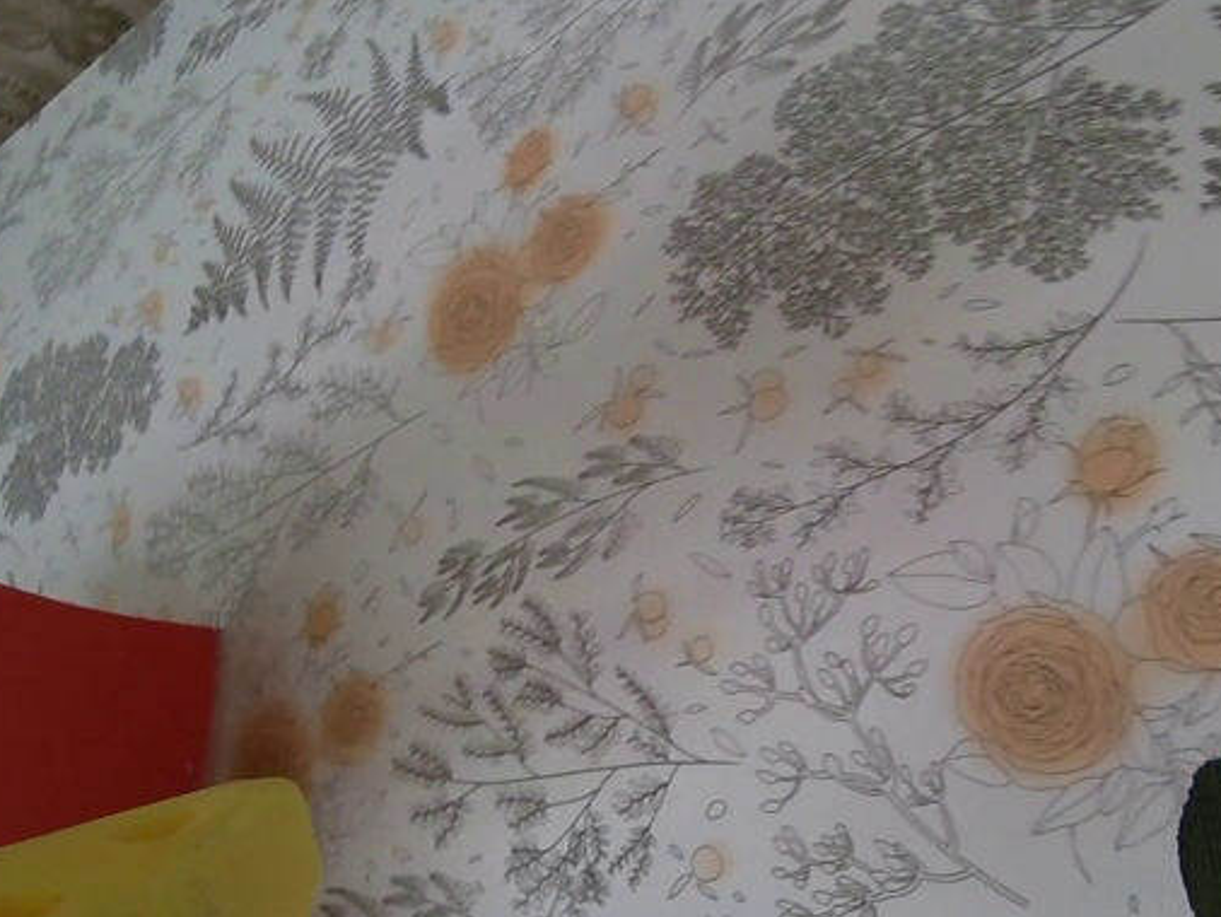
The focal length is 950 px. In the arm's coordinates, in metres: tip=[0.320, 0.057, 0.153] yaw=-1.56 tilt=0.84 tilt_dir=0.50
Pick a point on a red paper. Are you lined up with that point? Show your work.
Red paper: at (90, 701)
Where the gripper would land if lowered vertically: (1039, 762)
Offset right in the picture ~ -0.278 m
Offset up in the picture ~ 0.020 m
Picture right, in the arm's axes = (cos(yaw), sin(yaw)) = (cos(-1.56), sin(-1.56)) = (0.011, -1.000)
Picture up, in the arm's axes = (-sin(yaw), cos(yaw)) = (1.000, 0.011)
Move = offset right * picture right + offset up * picture up = -0.278 * (0.011, -1.000) + 0.020 * (1.000, 0.011) = (0.017, 0.278) m
Target = tip + move = (0.320, 0.057) + (0.017, 0.278) = (0.337, 0.335) m
Distance to move = sqrt(0.017**2 + 0.278**2) = 0.279 m
Lined up (within 0.02 m)? 0.279 >= 0.02, so no
